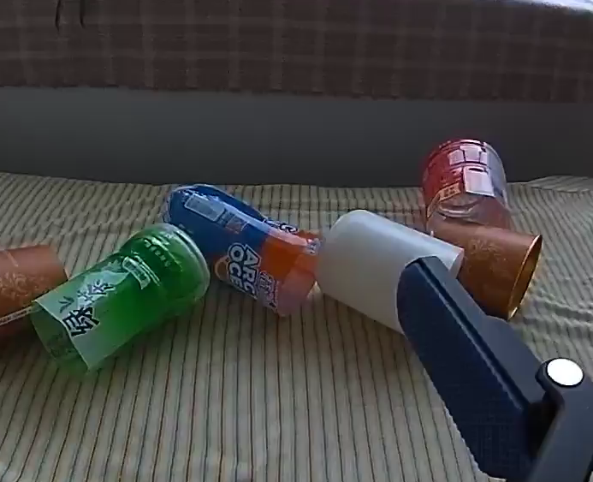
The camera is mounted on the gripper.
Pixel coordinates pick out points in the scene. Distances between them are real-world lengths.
- distance the spot at pixel <138, 380> to the spot at pixel <487, 42>: 533 mm
- line length the spot at pixel <159, 86> to the spot at pixel <325, 270>: 310 mm
- the spot at pixel <138, 380> depth estimate: 334 mm
